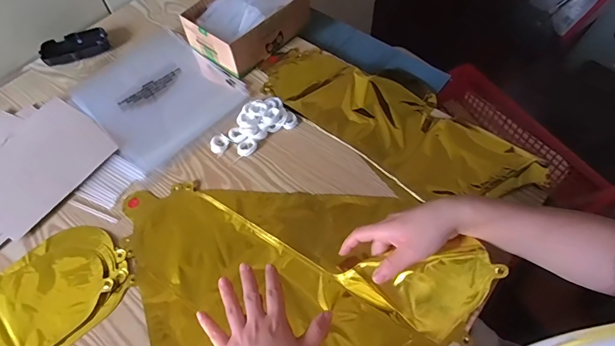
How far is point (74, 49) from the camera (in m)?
0.672
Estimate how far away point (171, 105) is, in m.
0.631
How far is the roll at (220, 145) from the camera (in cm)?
57.4
